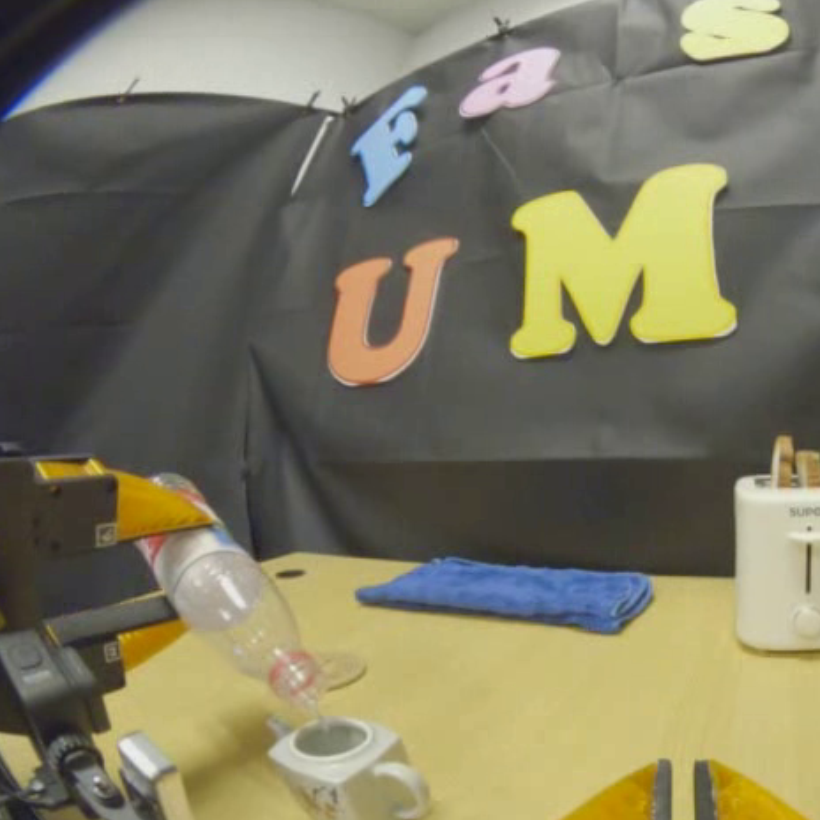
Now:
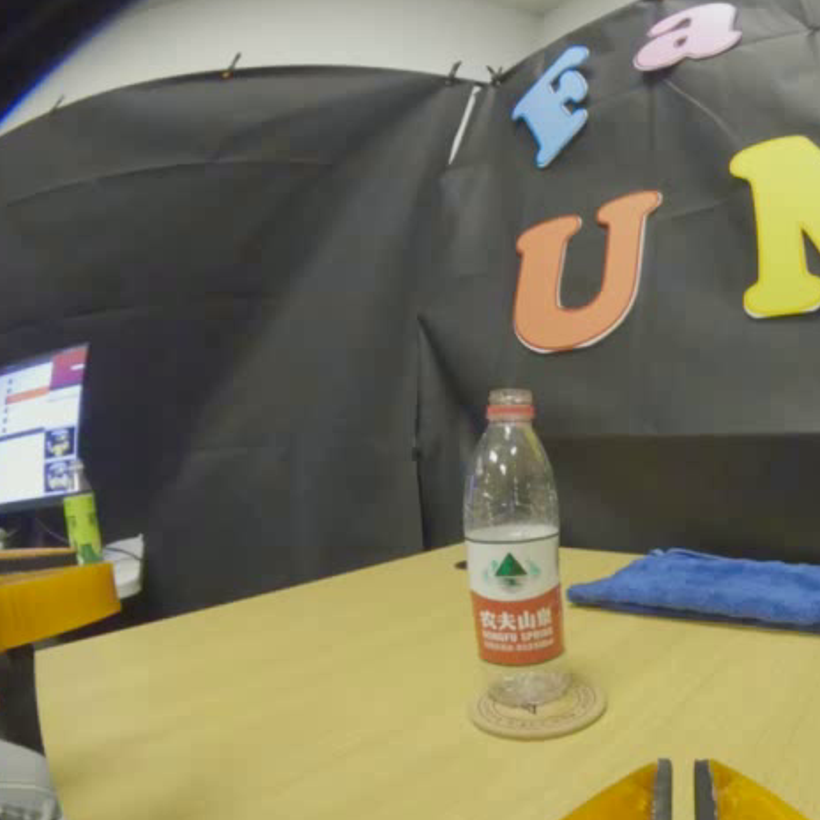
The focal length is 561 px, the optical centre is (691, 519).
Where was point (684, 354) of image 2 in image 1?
[463, 389]
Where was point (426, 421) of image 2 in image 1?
[254, 444]
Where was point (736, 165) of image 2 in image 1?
[516, 218]
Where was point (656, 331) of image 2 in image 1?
[441, 368]
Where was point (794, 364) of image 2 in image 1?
[547, 399]
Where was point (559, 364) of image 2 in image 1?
[362, 396]
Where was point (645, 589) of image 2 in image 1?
[413, 589]
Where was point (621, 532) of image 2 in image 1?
[411, 544]
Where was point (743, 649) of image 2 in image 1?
[475, 635]
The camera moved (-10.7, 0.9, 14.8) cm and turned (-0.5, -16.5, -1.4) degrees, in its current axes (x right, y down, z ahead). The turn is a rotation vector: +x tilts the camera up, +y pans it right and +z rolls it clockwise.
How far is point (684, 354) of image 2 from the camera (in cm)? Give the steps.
In image 1: (463, 389)
Lens distortion: too large to triangulate
Estimated depth ≈ 74.9 cm
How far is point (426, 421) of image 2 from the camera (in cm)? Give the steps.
In image 1: (254, 444)
Lens distortion: too large to triangulate
Estimated depth ≈ 100.3 cm
